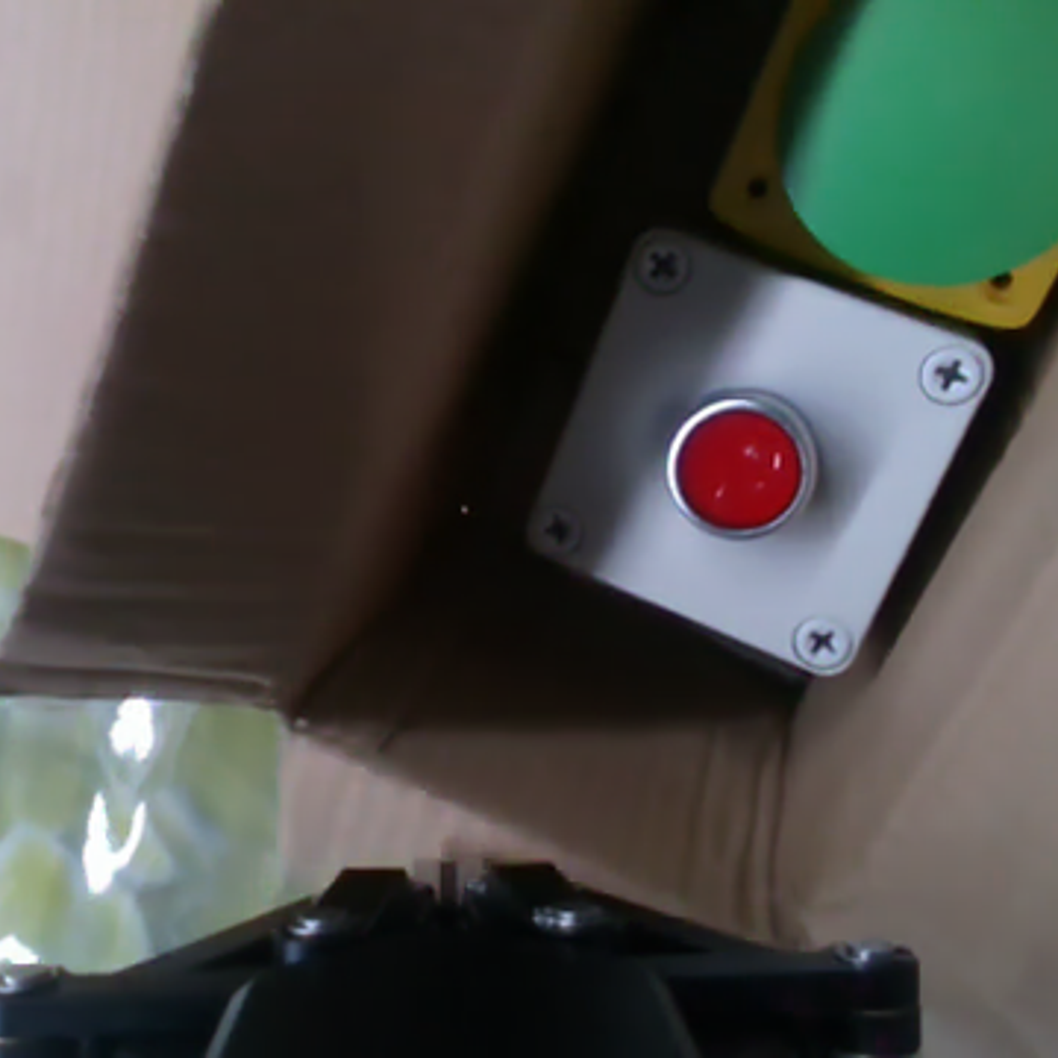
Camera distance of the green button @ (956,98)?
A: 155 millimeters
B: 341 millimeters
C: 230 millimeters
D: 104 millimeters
C: 230 millimeters

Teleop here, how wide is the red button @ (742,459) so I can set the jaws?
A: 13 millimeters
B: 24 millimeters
B: 24 millimeters

